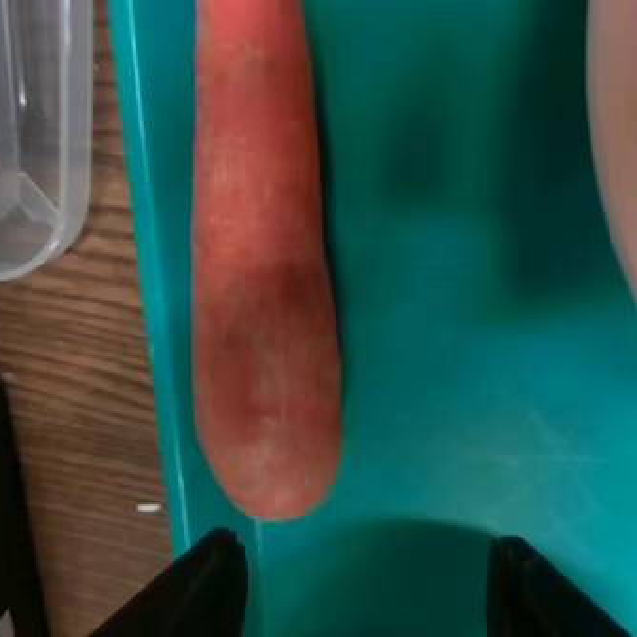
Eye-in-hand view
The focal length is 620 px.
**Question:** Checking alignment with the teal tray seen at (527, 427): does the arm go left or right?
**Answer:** right

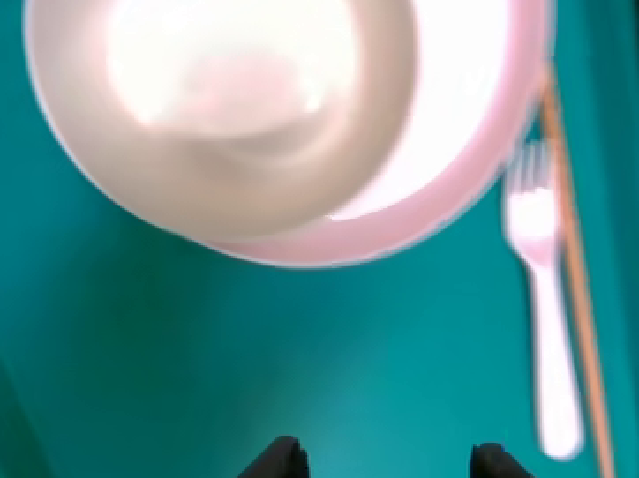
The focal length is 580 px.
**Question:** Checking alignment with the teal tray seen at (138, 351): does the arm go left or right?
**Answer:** left

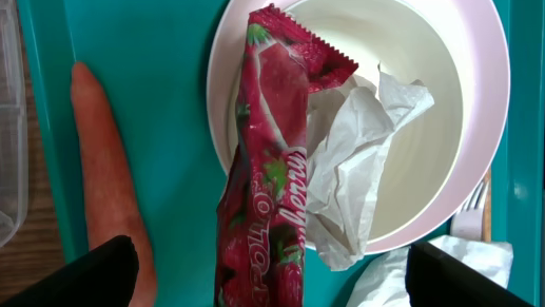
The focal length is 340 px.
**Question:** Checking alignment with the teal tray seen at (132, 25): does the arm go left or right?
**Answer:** left

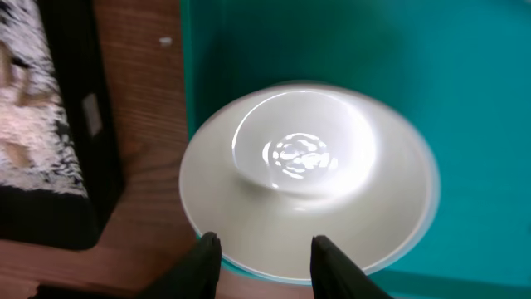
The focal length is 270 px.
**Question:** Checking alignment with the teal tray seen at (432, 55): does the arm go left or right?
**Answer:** right

